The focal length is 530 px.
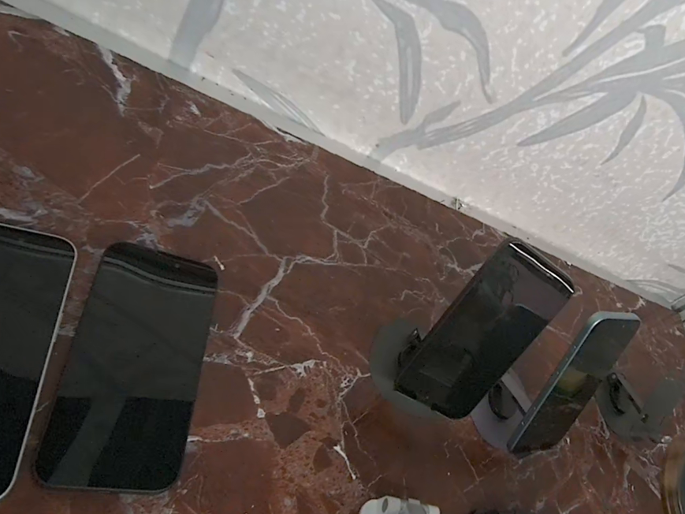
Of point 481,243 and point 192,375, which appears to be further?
point 481,243

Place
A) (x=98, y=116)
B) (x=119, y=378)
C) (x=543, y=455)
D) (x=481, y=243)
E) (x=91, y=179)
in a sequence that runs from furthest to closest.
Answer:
(x=481, y=243) → (x=543, y=455) → (x=98, y=116) → (x=91, y=179) → (x=119, y=378)

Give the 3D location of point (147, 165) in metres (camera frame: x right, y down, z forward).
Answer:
(-0.140, -0.066, 0.459)

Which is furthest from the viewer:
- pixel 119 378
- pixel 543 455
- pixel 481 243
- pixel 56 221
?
pixel 481 243

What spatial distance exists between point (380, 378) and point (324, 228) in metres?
0.138

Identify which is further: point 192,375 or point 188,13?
point 188,13

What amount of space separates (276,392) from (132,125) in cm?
22.5

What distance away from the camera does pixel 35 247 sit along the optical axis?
0.382 m

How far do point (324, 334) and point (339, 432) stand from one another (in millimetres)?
75

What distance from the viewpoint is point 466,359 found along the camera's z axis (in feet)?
1.311

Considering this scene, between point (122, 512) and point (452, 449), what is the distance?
9.54 inches

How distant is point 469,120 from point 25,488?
18.04 inches

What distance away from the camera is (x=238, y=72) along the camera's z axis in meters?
0.550

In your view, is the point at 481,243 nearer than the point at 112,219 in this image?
No

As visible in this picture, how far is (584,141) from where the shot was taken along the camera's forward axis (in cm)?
57.6

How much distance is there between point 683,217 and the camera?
26.01 inches

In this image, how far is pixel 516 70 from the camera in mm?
515

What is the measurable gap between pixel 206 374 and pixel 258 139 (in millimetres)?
217

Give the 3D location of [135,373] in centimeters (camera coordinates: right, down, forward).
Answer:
(-11.9, 6.7, 37.1)

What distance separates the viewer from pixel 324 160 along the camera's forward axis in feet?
1.801

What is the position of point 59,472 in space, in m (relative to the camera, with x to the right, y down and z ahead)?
(-0.142, 0.107, 0.332)

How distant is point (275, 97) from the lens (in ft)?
1.856

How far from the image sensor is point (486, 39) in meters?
0.493
